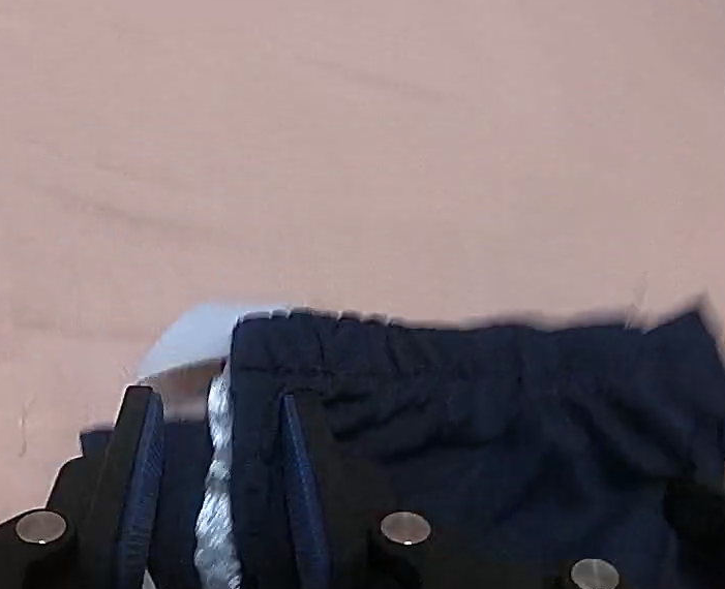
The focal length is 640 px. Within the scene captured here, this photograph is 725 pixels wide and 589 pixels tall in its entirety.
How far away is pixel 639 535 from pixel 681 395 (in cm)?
5.7

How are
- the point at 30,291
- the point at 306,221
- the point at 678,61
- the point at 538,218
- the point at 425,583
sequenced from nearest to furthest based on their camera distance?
the point at 425,583 < the point at 30,291 < the point at 306,221 < the point at 538,218 < the point at 678,61

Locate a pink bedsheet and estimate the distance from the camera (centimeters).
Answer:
[177,72], 19.0 centimeters

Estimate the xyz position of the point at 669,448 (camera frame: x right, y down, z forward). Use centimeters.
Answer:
(10.8, 5.3, 19.7)

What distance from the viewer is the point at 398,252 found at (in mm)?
192

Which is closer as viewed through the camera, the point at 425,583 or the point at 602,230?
the point at 425,583

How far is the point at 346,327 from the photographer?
16.1 cm

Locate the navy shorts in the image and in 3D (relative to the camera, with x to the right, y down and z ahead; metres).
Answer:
(487, 444), at (0.035, 0.040, 0.167)

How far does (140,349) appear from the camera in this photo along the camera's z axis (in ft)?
0.47

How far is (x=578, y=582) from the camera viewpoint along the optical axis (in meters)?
0.08

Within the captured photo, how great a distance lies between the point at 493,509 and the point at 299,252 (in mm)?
88

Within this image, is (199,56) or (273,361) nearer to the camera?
(273,361)

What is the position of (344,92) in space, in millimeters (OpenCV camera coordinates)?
(-5, -71, 219)

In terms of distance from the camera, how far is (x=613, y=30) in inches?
14.28

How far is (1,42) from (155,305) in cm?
10.4

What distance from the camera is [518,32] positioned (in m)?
0.30

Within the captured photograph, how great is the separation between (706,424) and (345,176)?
6.25 inches

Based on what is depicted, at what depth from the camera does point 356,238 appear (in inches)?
7.37

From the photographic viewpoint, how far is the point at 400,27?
25.6cm
